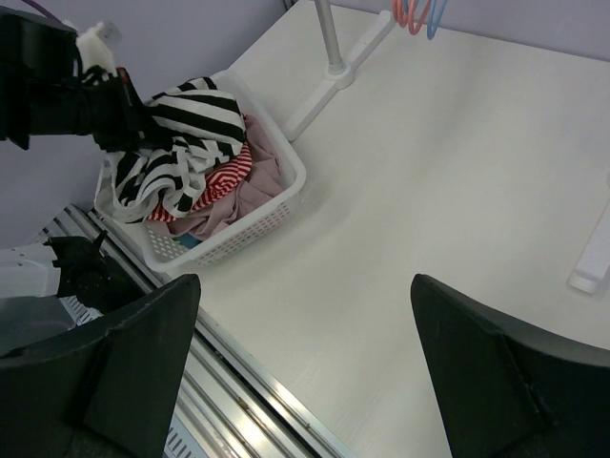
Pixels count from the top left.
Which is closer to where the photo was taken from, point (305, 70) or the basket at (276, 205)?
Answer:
the basket at (276, 205)
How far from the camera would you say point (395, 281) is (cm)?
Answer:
~52.0 cm
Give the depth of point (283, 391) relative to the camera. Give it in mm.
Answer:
~493 mm
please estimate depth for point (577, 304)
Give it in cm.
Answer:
~44.2 cm
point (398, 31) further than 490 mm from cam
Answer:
yes
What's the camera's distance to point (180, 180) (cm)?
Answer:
~51.7 cm
